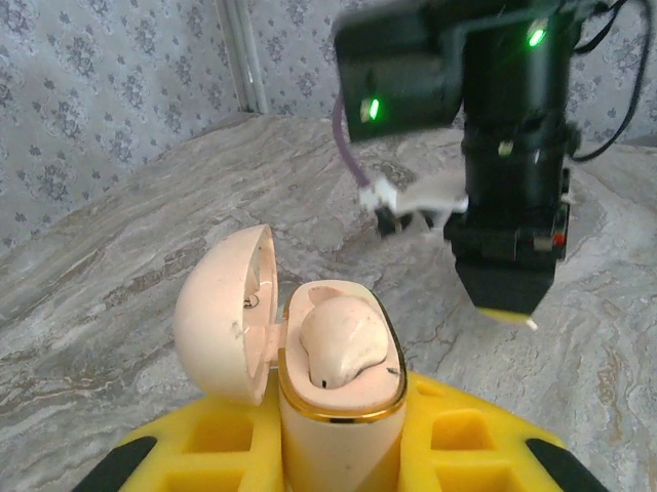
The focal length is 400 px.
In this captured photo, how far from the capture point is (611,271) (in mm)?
366

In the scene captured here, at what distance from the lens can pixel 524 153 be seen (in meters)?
0.210

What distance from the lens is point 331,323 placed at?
0.071 m

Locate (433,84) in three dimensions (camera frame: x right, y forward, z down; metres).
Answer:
(0.053, 0.196, -0.079)

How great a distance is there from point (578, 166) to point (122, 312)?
563mm

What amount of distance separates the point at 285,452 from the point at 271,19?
80.8 cm

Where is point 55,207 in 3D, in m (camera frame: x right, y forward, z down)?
(-0.366, 0.539, -0.052)

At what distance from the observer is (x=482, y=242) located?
0.750 feet

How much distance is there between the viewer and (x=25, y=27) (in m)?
0.473

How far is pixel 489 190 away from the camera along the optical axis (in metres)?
0.228

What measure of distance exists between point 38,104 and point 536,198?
57.3 centimetres

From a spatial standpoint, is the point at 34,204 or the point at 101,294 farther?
the point at 34,204

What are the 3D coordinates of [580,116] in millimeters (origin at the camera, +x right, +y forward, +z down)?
(382, 599, -195)

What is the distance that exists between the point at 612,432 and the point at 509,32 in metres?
0.249

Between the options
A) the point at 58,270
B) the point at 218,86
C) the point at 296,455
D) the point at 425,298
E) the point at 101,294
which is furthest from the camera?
the point at 218,86

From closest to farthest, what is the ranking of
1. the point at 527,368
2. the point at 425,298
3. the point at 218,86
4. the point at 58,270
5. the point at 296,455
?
the point at 296,455
the point at 527,368
the point at 425,298
the point at 58,270
the point at 218,86

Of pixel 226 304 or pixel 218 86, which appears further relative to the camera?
pixel 218 86

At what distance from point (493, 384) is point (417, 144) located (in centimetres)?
40.2

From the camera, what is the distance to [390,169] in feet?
1.787

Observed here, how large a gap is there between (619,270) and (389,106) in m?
0.301

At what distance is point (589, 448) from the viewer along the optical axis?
0.248 meters

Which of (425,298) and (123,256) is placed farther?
(123,256)

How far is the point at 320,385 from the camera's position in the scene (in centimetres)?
6.5
